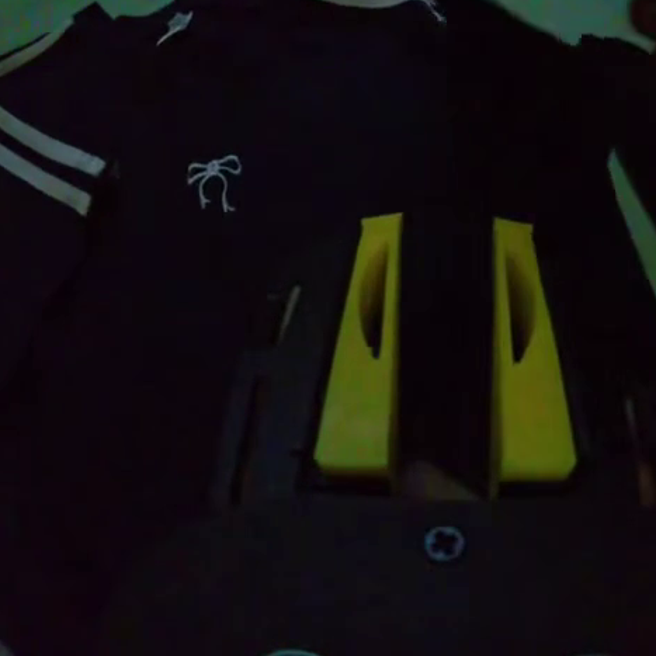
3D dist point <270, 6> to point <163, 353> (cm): 33.0
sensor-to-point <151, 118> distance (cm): 29.0
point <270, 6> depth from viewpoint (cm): 31.3
